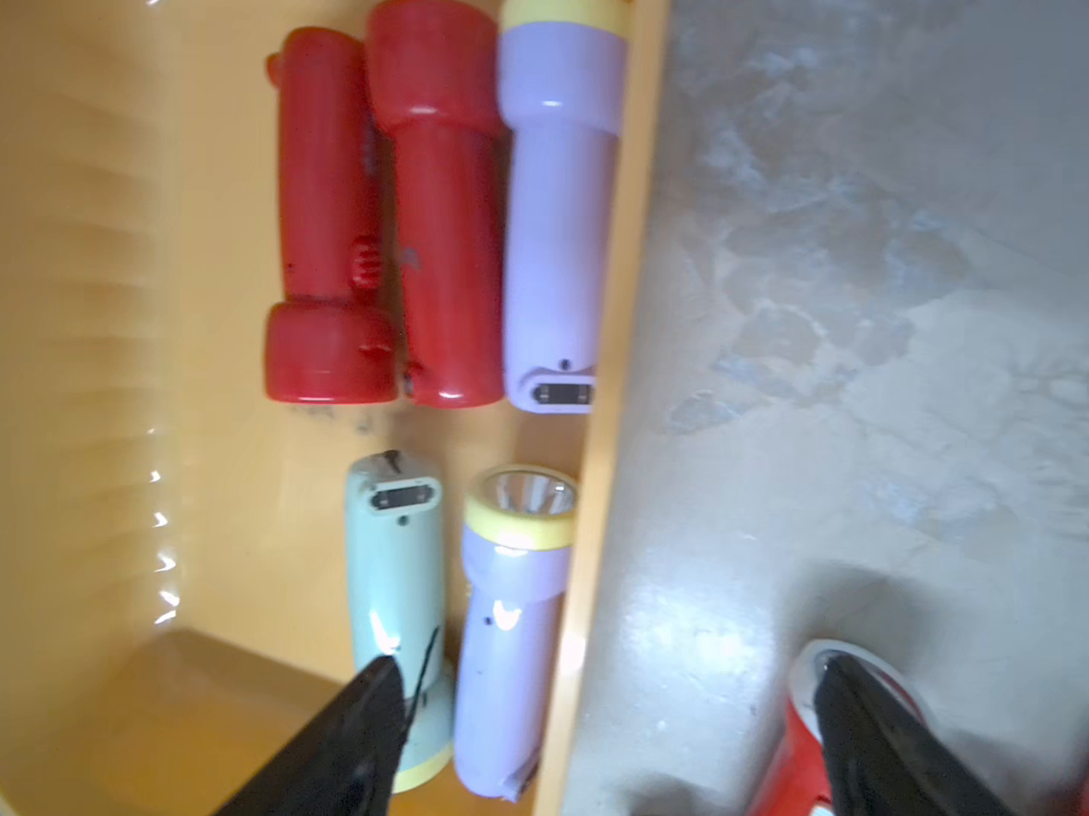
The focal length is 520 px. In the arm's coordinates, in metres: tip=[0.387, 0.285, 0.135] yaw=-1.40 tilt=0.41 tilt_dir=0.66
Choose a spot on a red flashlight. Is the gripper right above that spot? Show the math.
Red flashlight: pixel (431, 40)
Going straight down, the gripper lands at: (673, 501)
Offset right in the image ≈ -0.073 m
Offset up in the image ≈ 0.147 m
Image right, in the arm's axes = (cos(yaw), sin(yaw)) = (cos(-1.40), sin(-1.40)) = (0.170, -0.985)
Image up, in the arm's axes = (-sin(yaw), cos(yaw)) = (0.985, 0.170)
Move = offset right × image right + offset up × image up = -0.073 × (0.170, -0.985) + 0.147 × (0.985, 0.170) = (0.132, 0.097) m
Target = tip + move = (0.387, 0.285) + (0.132, 0.097) = (0.519, 0.382) m
Distance to move = √(0.132² + 0.097²) = 0.164 m
Lined up (within 0.02 m)? 0.164 ≥ 0.02, so no
